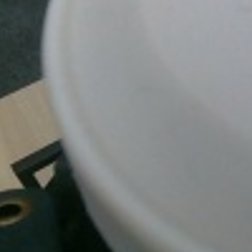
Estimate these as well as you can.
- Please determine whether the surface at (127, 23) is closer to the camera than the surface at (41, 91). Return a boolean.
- True
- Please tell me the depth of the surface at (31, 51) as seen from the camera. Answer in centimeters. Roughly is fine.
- Around 153 cm.
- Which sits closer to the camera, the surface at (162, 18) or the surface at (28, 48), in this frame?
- The surface at (162, 18).
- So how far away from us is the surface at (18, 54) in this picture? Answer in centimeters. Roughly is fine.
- Around 153 cm.
